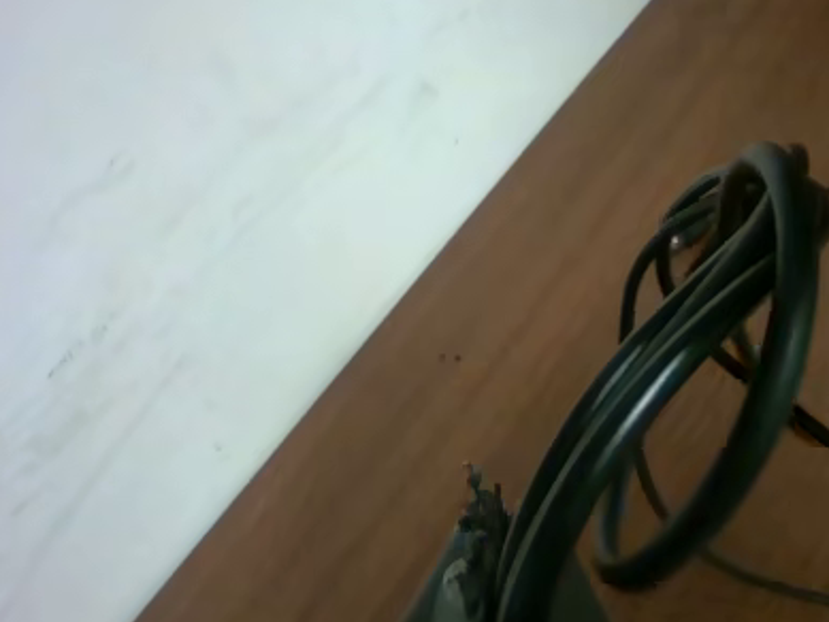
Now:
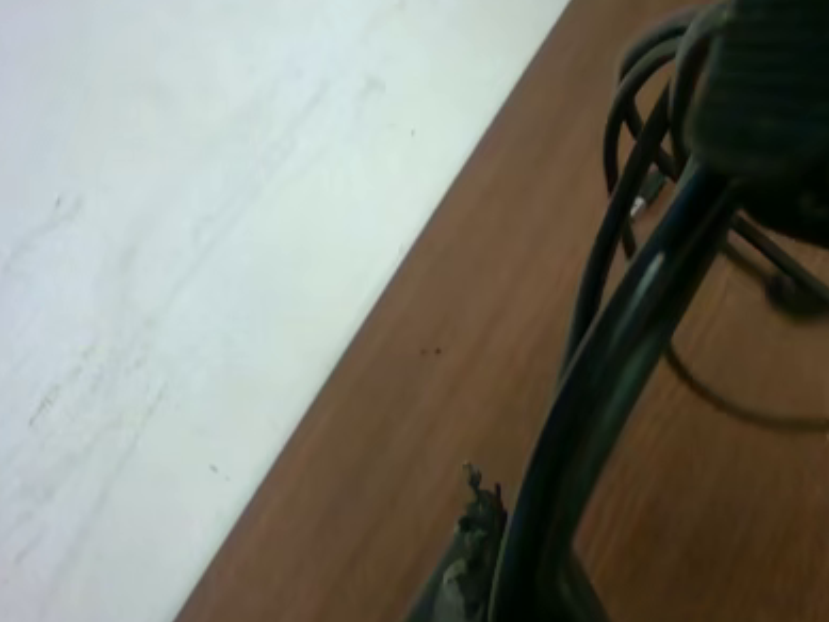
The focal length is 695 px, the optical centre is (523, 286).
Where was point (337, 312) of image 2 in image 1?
[360, 306]
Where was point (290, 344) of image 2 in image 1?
[310, 331]
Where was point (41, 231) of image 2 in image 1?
[90, 187]
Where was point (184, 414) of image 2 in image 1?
[198, 387]
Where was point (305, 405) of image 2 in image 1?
[315, 394]
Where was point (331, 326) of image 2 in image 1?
[351, 320]
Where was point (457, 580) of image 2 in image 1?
on the gripper
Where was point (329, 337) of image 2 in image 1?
[348, 330]
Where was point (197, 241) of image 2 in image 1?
[236, 218]
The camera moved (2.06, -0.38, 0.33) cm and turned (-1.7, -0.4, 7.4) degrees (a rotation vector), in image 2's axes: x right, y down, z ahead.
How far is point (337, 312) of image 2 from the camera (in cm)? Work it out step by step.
Same point in image 1: (360, 306)
Lens distortion: small
Without the rotation = (360, 306) rotated by (1.7, 0.4, -7.4) degrees = (368, 306)
Parallax in x = 368 - 337 = 31 px
Pixels from centre = 368 - 523 = -155 px
Depth = (focal length * move right - pixels from centre * move ahead) / parallax = (695 * 2.06 - (-155) * 0.33) / 31 = (1431.7 - (-51.15)) / 31 = 1482.85 / 31 = 47.8 cm
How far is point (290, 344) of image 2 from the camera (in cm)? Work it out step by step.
Same point in image 1: (310, 331)
Lens distortion: small
Without the rotation = (310, 331) rotated by (1.7, 0.4, -7.4) degrees = (322, 337)
Parallax in x = 322 - 290 = 32 px
Pixels from centre = 322 - 523 = -201 px
Depth = (focal length * move right - pixels from centre * move ahead) / parallax = (695 * 2.06 - (-201) * 0.33) / 32 = (1431.7 - (-66.33)) / 32 = 1498.03 / 32 = 46.8 cm
